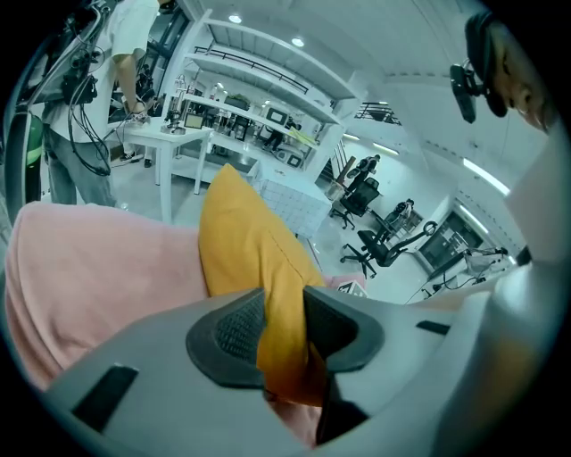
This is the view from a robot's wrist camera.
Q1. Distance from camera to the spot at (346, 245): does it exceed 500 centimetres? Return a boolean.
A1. false

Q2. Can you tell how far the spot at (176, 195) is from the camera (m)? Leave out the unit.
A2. 1.219

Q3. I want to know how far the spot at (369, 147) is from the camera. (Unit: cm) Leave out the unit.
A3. 429.1

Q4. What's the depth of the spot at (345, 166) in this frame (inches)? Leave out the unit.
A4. 170.8

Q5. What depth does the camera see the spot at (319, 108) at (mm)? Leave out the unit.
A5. 1168

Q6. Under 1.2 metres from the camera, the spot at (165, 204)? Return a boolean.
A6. true

